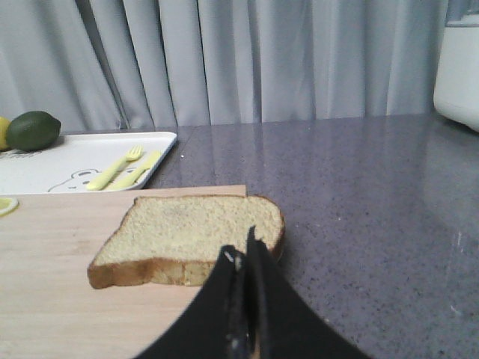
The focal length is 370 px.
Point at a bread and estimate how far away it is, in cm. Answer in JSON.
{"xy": [168, 239], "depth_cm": 29.1}
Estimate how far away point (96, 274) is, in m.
0.264
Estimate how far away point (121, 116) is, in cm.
78.2
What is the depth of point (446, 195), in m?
0.408
